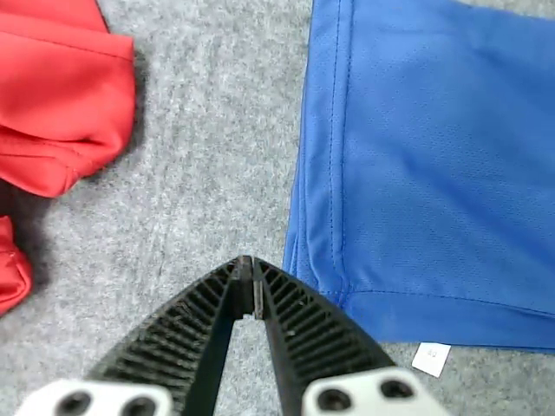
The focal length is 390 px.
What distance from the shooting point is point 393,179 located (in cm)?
18.8

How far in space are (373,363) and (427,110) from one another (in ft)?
0.46

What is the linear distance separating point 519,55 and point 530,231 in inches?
3.21

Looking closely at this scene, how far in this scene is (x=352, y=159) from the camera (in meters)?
0.19

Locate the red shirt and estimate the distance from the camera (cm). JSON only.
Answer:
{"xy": [61, 96], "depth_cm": 16.8}

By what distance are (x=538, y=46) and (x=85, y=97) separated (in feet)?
0.68

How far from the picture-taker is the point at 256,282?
0.12 meters

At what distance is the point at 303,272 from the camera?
0.19 meters

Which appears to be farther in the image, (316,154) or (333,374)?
(316,154)

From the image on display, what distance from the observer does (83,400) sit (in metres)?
0.07

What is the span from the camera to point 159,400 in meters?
0.07

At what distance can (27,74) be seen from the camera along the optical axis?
15.8 cm

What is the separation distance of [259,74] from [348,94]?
0.143 feet

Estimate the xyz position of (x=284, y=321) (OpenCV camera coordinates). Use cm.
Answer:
(0.4, 2.9, 9.6)

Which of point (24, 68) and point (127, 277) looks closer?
point (24, 68)

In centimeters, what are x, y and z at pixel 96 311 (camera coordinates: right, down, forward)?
(-8.7, 5.5, 20.0)

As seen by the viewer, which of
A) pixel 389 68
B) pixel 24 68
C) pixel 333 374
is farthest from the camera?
pixel 389 68

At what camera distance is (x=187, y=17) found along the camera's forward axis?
0.625ft

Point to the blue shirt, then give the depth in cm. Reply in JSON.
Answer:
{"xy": [434, 173], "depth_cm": 18.6}
